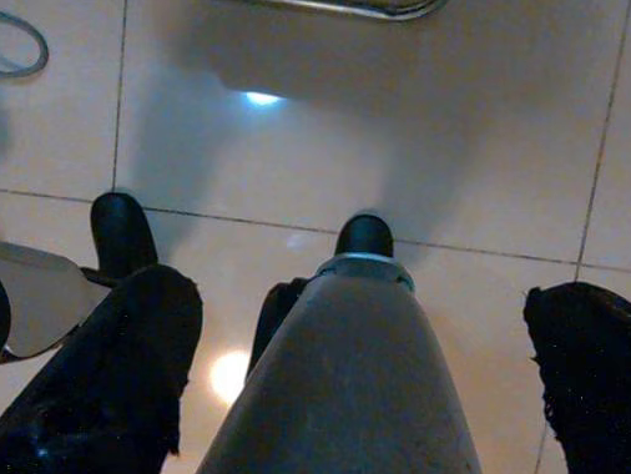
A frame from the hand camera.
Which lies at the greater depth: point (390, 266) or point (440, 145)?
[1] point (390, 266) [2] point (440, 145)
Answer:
2
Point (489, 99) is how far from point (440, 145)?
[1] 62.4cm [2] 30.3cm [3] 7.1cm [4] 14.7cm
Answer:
3
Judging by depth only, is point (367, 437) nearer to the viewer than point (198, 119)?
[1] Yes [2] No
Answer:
1
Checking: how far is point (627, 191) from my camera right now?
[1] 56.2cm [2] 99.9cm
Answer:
1
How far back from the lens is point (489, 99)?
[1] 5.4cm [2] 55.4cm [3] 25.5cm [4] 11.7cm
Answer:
2
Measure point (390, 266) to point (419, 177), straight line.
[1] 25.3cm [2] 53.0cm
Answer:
1
